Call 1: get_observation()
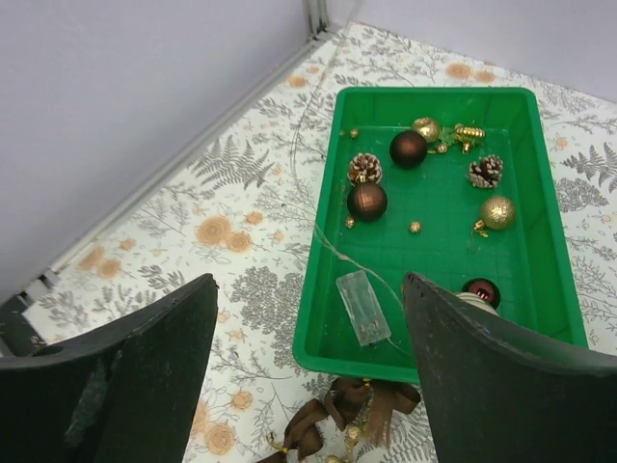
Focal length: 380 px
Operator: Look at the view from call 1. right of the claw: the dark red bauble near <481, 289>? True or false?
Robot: True
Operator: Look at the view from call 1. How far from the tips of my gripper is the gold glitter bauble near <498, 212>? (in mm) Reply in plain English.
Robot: The gap from the gripper tips to the gold glitter bauble near <498, 212> is around 340 mm.
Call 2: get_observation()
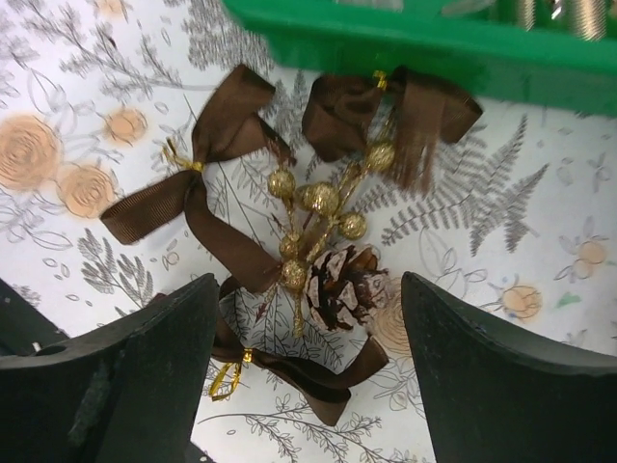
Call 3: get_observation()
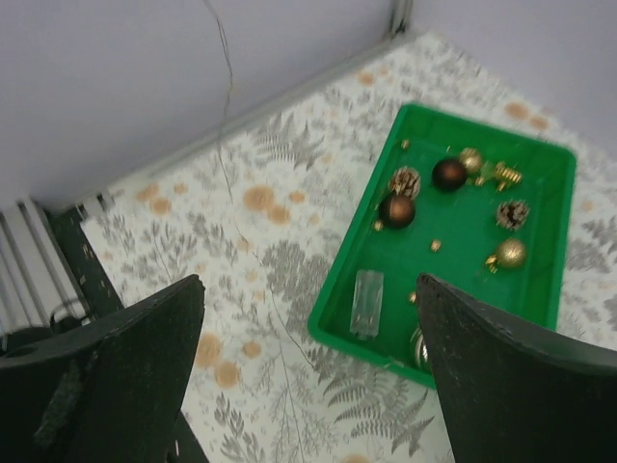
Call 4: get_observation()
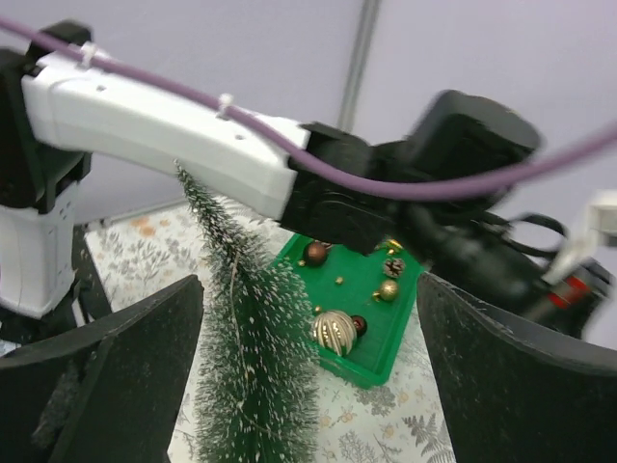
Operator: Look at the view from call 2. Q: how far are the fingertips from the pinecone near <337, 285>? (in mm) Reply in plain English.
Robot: The distance from the fingertips to the pinecone near <337, 285> is 23 mm.
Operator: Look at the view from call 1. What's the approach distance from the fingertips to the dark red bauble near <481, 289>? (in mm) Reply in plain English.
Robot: Depth-wise, along the approach, the dark red bauble near <481, 289> lies in front of the fingers by 117 mm.
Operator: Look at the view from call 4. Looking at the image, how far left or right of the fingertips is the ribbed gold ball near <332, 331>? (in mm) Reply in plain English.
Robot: The horizontal offset in the image from the tool tip to the ribbed gold ball near <332, 331> is 33 mm right.
